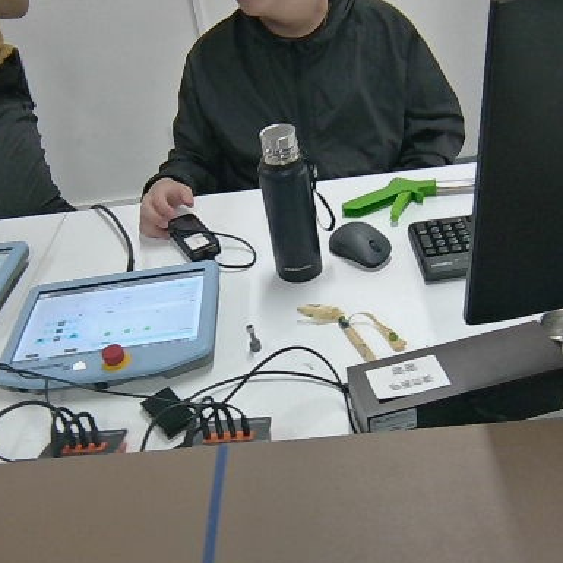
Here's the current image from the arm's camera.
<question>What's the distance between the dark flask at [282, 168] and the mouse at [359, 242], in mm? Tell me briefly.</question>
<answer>The distance of the dark flask at [282, 168] from the mouse at [359, 242] is about 182 mm.</answer>
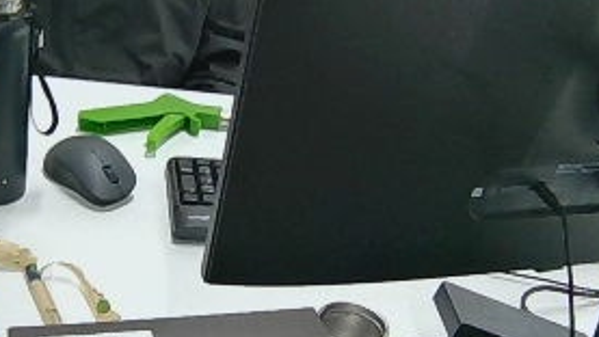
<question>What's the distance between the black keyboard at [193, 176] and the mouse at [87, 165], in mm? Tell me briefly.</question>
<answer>The distance of the black keyboard at [193, 176] from the mouse at [87, 165] is about 106 mm.</answer>
